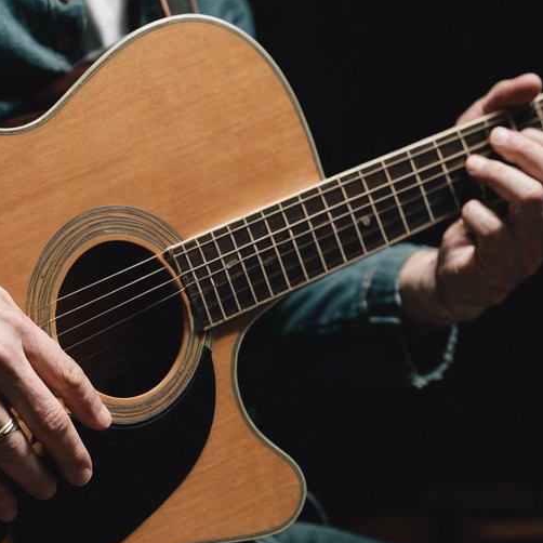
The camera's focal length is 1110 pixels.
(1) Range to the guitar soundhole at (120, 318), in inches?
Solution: It's about 29.3 inches away.
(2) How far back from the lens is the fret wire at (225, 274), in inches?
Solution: It's about 28.6 inches away.
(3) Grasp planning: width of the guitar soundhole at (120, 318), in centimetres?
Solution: Approximately 10.4 centimetres.
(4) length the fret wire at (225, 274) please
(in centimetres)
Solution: I make the fret wire at (225, 274) about 5.6 centimetres.
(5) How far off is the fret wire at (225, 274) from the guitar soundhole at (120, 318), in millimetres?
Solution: About 77 millimetres, straight-line.
